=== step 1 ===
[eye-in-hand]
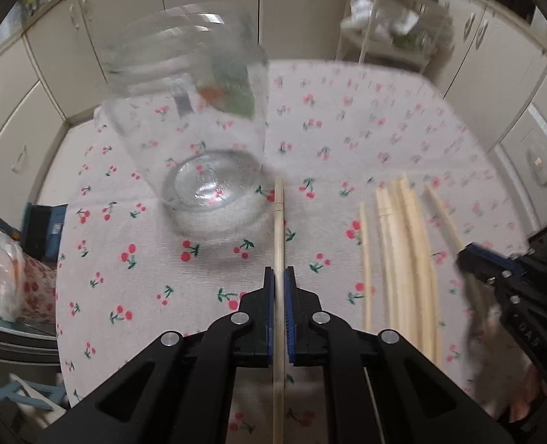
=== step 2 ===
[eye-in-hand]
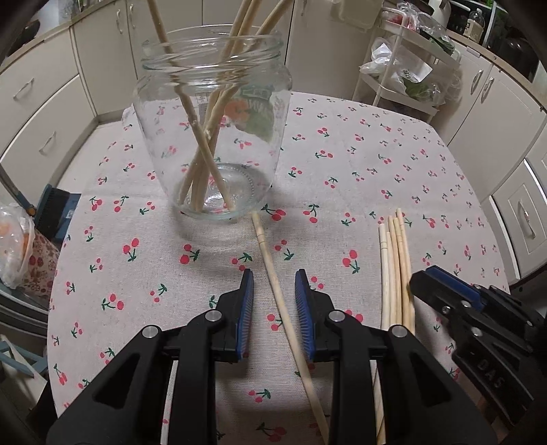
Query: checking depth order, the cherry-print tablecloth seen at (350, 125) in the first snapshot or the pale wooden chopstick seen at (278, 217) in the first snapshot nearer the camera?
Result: The pale wooden chopstick.
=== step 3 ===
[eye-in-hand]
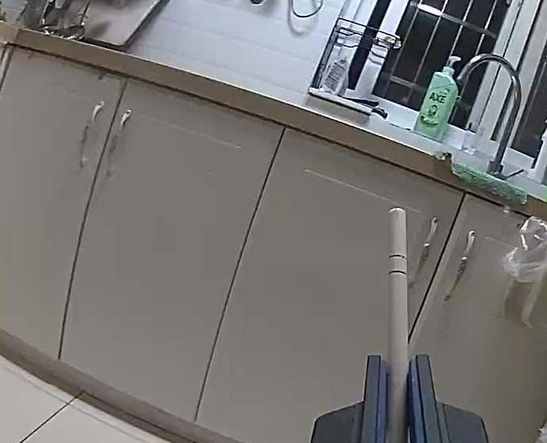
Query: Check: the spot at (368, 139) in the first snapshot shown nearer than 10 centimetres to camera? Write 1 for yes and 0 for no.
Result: 0
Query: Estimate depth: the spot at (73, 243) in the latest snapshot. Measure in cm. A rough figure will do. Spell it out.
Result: One hundred four centimetres.
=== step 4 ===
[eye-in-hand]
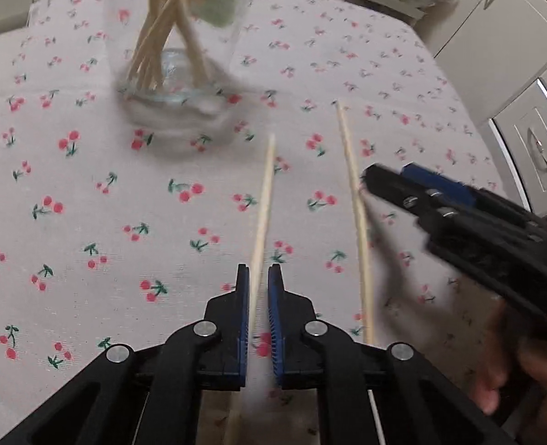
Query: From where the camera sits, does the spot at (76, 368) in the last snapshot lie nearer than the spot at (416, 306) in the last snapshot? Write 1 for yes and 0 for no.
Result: 1
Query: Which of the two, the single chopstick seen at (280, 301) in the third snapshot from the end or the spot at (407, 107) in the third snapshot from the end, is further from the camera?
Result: The spot at (407, 107) in the third snapshot from the end.
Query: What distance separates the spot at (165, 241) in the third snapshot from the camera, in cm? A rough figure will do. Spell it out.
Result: One hundred centimetres.
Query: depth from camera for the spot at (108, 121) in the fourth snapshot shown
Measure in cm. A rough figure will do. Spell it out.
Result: Fourteen centimetres.
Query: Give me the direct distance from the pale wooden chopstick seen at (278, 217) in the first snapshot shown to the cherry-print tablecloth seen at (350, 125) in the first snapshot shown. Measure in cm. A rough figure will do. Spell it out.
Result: Thirteen centimetres.
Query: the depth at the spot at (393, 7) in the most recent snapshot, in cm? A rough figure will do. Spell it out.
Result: Sixty-seven centimetres.
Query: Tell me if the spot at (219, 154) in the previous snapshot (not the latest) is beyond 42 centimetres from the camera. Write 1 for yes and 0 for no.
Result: 1
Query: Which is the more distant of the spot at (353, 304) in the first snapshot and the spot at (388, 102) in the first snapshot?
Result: The spot at (388, 102) in the first snapshot.
